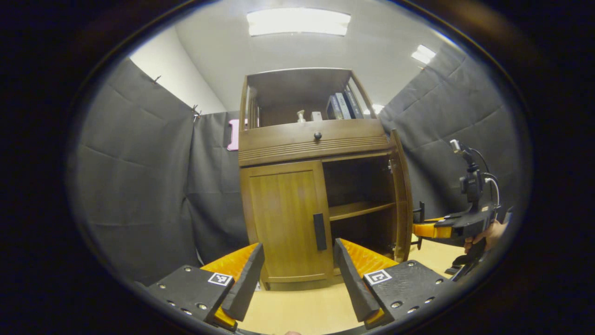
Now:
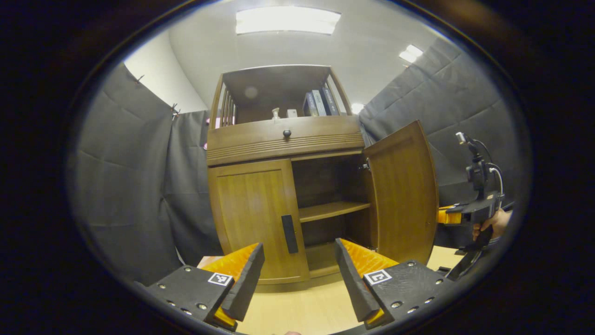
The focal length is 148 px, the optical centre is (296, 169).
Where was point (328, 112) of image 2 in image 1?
[353, 115]
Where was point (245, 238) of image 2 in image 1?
[275, 236]
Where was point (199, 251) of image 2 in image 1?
[218, 250]
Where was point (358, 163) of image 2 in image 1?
[384, 164]
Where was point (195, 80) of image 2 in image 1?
[213, 82]
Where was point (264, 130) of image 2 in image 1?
[294, 133]
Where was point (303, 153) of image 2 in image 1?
[333, 155]
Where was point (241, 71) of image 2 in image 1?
[264, 73]
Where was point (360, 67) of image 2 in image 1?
[376, 68]
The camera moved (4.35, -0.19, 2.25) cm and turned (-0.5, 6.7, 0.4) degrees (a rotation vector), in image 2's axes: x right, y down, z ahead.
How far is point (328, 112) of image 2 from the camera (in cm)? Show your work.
Same point in image 1: (353, 115)
Lens distortion: too large to triangulate
Estimated depth ≈ 68.3 cm
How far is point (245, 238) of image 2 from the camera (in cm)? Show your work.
Same point in image 1: (275, 236)
Lens distortion: too large to triangulate
Estimated depth ≈ 39.0 cm
